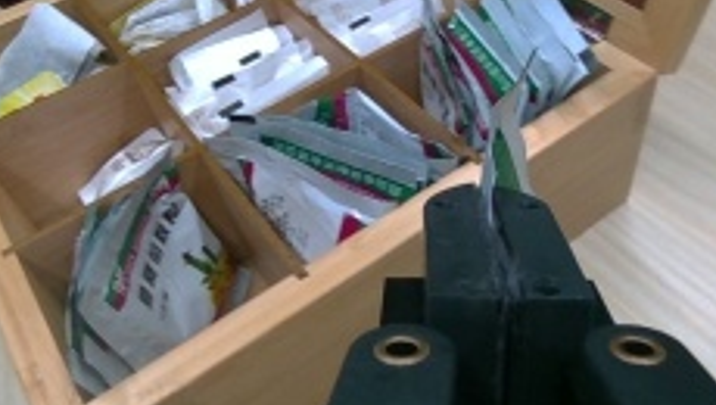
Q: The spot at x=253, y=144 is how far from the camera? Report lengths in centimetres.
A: about 24.2 centimetres
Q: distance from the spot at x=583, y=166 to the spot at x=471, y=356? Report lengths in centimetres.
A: about 18.9 centimetres
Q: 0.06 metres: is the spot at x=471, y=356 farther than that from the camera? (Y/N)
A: Y
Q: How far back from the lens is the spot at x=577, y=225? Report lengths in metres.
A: about 0.280 metres
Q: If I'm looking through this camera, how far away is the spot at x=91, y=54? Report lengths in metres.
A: about 0.306 metres
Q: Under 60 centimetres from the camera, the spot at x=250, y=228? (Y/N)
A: Y
